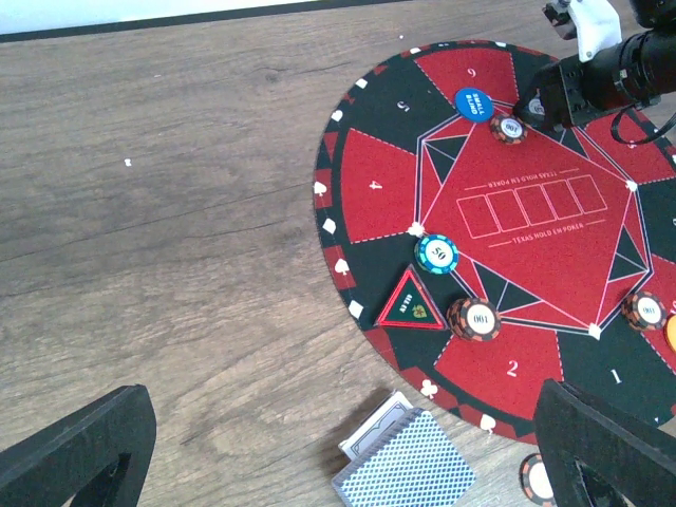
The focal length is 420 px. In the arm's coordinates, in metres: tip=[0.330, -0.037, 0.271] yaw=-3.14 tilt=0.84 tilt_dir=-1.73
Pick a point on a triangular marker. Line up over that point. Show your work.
Triangular marker: at (409, 308)
Spot straight below the gripper: (287, 422)
Gap right in the picture ~ 0.107 m
Gap up in the picture ~ 0.097 m
Picture right, in the arm's axes = (cos(yaw), sin(yaw)) = (cos(-3.14), sin(-3.14)) = (-1.000, -0.002)
Picture up, in the arm's axes = (-sin(yaw), cos(yaw)) = (0.002, -1.000)
Move = gap right * picture right + gap up * picture up = 0.107 * (-1.000, -0.002) + 0.097 * (0.002, -1.000) = (-0.107, -0.097) m
Goal = tip + move = (0.330, -0.037) + (-0.107, -0.097) = (0.223, -0.134) m
Distance to move = sqrt((-0.107)**2 + (-0.097)**2) = 0.144 m
Lined up before moving (within 0.02 m)? 0.144 >= 0.02, so no
